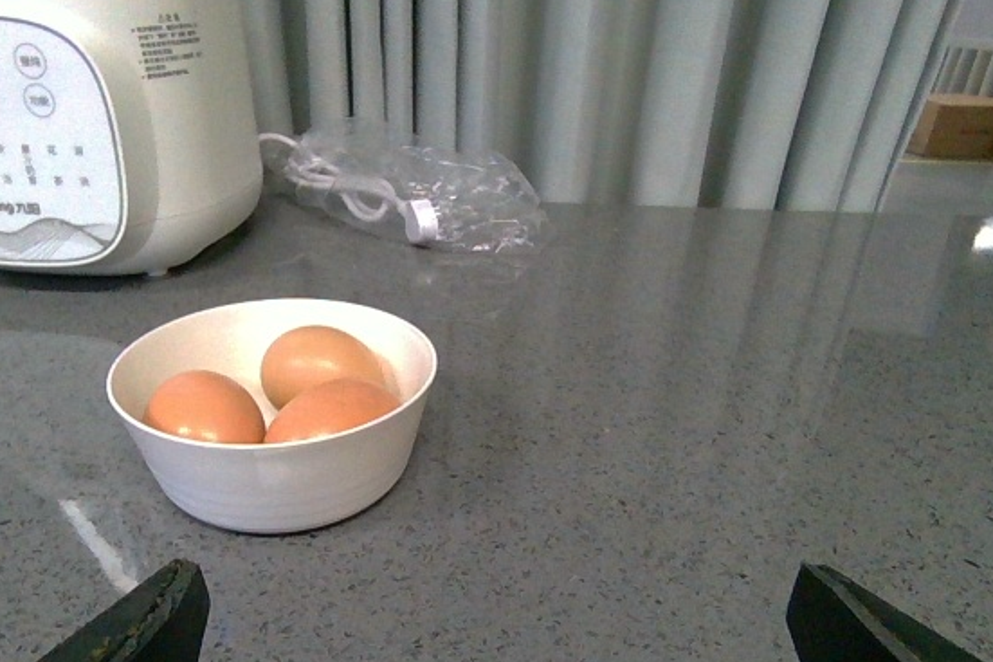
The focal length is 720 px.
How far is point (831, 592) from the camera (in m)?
0.091
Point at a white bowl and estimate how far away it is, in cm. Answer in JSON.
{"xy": [307, 484], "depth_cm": 23.2}
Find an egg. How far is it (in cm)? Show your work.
Position in the image: (199, 404)
Endpoints: (152, 395), (262, 417)
Apparent size = √((262 − 152)² + (417 − 395)²) = 112 px
Real size ≈ 3.9 cm
Distance from the camera = focal length × real size ÷ apparent size = 720 × 3.9 ÷ 112 = 25.1 cm
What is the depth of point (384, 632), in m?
0.216
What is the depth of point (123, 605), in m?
0.086
